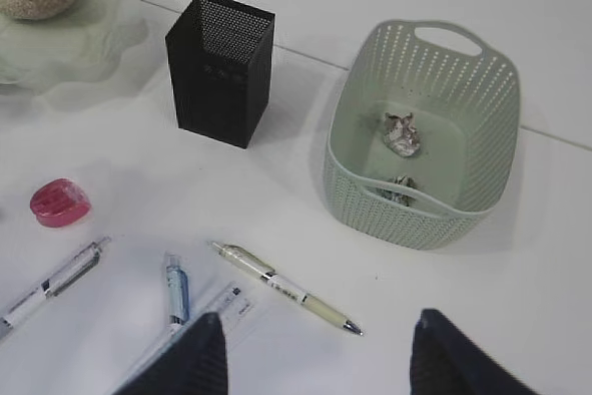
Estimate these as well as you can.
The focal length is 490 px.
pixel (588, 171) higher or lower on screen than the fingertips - higher
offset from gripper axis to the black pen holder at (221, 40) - left 8 cm, then up 3 cm
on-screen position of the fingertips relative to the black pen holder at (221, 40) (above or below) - below
